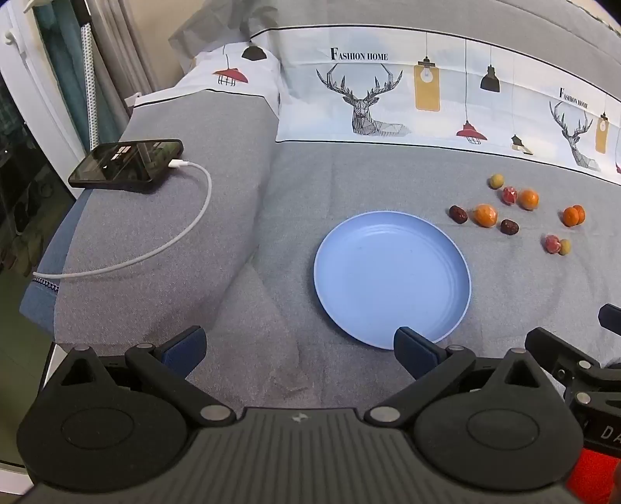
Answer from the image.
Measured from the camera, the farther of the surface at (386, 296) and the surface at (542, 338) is the surface at (386, 296).
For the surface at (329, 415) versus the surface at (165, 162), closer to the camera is the surface at (329, 415).
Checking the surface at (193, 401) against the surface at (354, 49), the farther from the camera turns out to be the surface at (354, 49).
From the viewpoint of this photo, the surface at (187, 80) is 41.8 centimeters away.
